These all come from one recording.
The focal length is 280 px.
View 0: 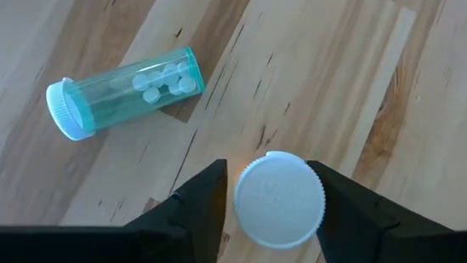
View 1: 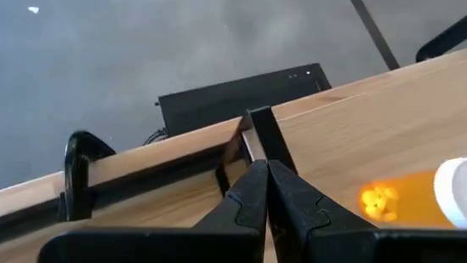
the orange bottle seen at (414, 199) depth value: 13 centimetres
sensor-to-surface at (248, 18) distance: 135 centimetres
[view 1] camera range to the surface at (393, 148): 16 centimetres
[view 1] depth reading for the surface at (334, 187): 15 centimetres
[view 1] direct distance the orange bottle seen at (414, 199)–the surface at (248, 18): 135 centimetres
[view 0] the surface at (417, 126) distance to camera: 14 centimetres
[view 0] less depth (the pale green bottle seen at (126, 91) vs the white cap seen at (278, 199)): the white cap
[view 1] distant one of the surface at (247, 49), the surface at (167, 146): the surface at (247, 49)
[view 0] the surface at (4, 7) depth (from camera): 14 centimetres
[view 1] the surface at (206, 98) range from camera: 66 centimetres
